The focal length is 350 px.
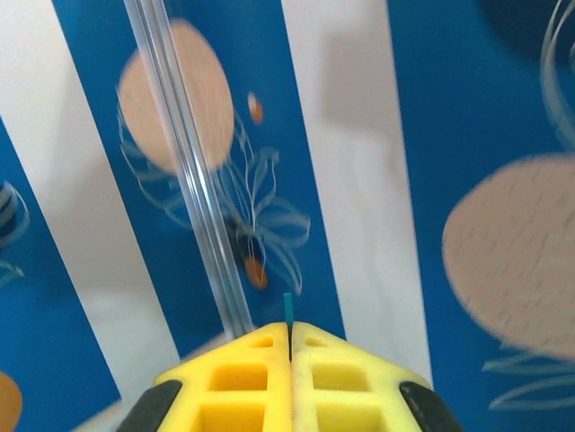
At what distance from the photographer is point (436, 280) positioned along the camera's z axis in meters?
0.353

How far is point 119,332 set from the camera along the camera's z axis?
1.866ft

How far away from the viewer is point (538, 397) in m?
0.316

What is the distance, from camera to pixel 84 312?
1.753 feet

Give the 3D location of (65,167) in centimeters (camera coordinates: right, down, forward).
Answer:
(-31.9, -7.0, 50.6)

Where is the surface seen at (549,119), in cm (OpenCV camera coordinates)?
(18.3, -6.7, 24.3)

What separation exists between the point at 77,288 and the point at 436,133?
20.73 inches

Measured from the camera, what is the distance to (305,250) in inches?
19.40

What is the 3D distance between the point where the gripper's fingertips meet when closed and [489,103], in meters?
0.260

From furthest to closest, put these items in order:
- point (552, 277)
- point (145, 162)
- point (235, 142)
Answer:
point (145, 162)
point (235, 142)
point (552, 277)

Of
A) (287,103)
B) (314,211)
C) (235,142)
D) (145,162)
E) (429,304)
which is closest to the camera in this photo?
(429,304)

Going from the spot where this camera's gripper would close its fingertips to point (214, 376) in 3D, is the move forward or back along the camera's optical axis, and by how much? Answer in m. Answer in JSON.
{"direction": "back", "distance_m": 0.024}

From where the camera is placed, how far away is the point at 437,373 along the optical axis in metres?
0.393

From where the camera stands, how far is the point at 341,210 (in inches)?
16.41

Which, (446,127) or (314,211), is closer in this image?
(446,127)

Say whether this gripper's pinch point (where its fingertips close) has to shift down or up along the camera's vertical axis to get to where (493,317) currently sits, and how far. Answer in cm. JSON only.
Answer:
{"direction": "down", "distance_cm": 5.9}

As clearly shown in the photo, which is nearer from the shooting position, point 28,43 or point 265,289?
point 28,43

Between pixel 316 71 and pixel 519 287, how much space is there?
0.282m

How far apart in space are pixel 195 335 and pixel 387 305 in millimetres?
399

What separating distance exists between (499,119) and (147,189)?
19.91 inches

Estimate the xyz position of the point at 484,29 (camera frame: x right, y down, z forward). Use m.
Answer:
(0.144, -0.135, 0.253)

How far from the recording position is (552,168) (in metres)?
0.251

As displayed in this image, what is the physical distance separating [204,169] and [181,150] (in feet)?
0.162

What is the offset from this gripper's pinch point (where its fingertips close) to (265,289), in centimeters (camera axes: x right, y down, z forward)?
(-3.6, 9.3, 51.9)

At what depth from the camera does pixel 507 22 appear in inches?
9.54

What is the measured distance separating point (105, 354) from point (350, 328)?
38.9 centimetres

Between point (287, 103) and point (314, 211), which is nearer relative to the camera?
point (287, 103)
